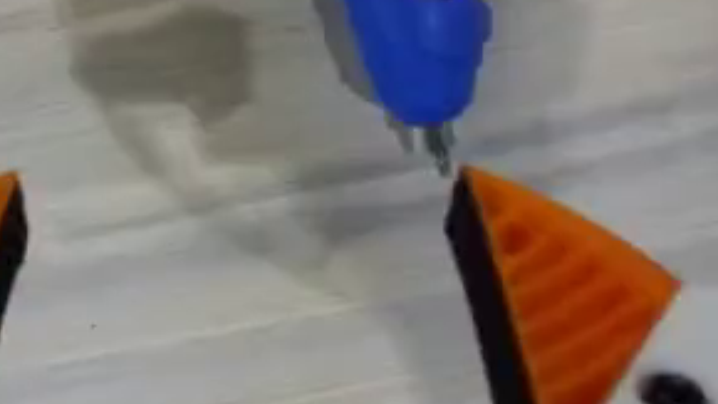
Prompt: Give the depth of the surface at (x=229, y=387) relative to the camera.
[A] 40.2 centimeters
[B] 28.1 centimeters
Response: [A] 40.2 centimeters

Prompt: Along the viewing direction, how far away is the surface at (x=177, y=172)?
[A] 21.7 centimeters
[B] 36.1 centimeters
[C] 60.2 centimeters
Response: [B] 36.1 centimeters

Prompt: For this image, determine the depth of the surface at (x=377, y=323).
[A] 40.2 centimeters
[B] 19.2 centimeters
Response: [A] 40.2 centimeters

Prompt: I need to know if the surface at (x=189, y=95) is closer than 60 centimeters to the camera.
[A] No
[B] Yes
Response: [B] Yes

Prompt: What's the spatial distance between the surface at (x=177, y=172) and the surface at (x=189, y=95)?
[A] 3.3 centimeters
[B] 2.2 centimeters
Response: [A] 3.3 centimeters

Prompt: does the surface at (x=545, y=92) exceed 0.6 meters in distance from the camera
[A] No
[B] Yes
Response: [A] No

